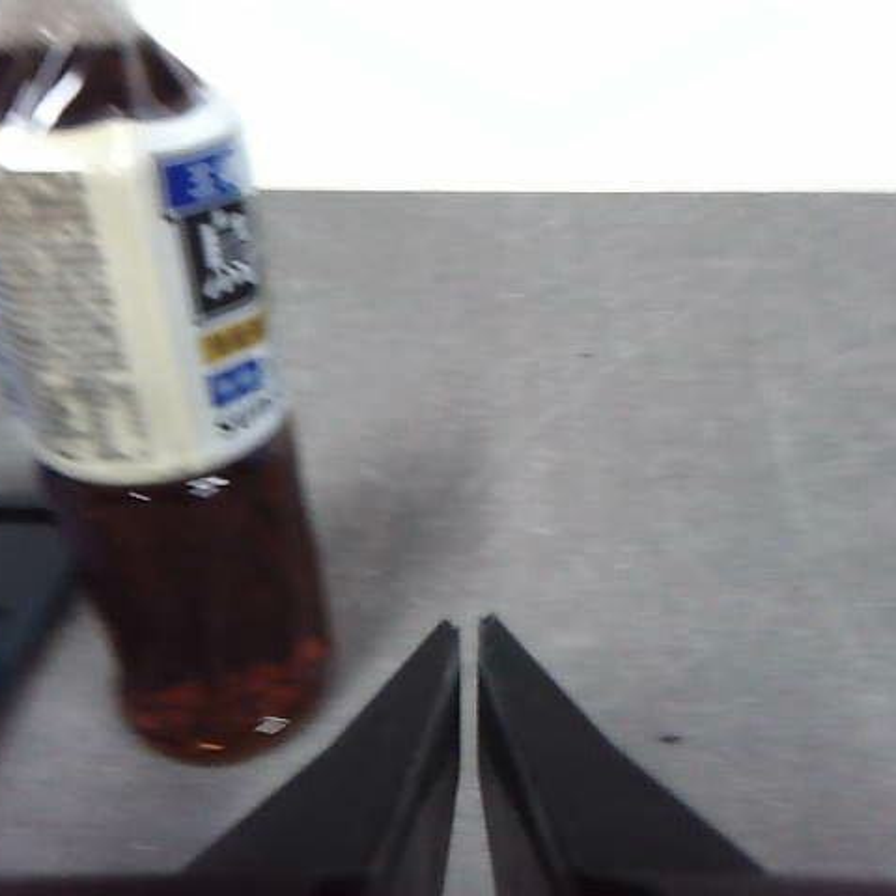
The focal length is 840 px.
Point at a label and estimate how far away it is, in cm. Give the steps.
Position in the image: (111, 280)
Edges: (79, 130), (137, 481)
Size in pixels = sqrt((137 - 79)^2 + (481 - 130)^2) = 356 px
Actual size ≈ 7.6 cm
Depth = focal length * actual size / size in pixels = 840 * 7.6 / 356 = 17.9 cm
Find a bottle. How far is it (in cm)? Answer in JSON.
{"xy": [86, 167], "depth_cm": 15.7}
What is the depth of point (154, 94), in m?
0.164
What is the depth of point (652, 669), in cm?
26.9
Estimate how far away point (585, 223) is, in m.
0.619
